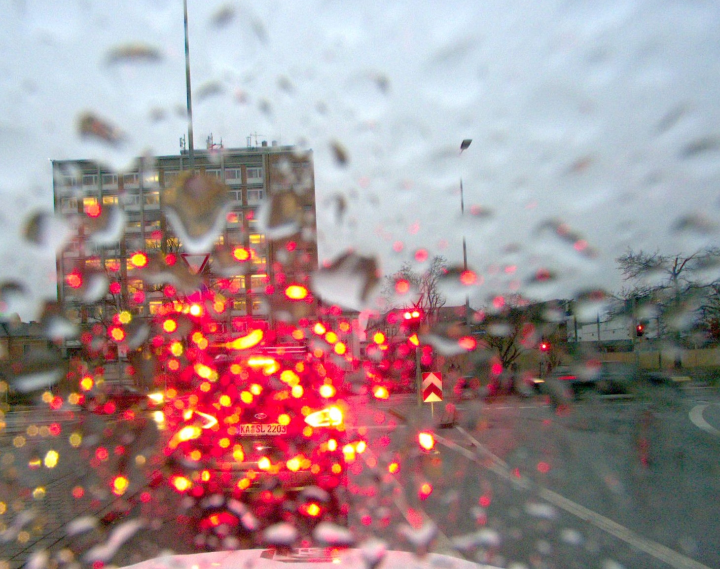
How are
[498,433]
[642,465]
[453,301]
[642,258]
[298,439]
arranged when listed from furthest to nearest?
[642,258]
[453,301]
[498,433]
[642,465]
[298,439]

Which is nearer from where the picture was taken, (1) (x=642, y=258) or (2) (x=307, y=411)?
(2) (x=307, y=411)

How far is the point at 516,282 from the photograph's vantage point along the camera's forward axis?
41.0ft

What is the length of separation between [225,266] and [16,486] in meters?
7.74

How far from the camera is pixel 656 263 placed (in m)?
50.8

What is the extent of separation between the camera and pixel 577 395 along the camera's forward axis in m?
18.5

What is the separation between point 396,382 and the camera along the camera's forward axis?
12.7 meters

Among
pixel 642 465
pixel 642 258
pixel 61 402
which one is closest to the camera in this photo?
pixel 642 465

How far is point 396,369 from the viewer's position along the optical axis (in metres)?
12.7

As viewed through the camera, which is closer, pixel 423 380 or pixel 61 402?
pixel 423 380

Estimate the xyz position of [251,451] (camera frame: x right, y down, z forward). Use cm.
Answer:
(-108, 163, 448)

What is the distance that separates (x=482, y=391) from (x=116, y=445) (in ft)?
29.0

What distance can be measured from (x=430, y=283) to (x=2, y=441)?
40.8ft

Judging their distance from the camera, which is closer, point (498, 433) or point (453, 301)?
point (498, 433)

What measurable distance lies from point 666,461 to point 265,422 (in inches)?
262

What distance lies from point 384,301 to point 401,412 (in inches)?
181

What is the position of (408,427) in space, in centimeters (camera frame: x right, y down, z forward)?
(122, 367, 1234)

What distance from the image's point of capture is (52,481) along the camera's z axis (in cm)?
550

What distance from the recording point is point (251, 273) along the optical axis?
1285 cm

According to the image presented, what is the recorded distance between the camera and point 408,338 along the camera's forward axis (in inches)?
508

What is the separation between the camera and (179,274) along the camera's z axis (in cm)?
1235

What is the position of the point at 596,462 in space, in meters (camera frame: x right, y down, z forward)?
(3.59, 2.71, 7.57)

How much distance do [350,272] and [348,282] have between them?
0.32 m
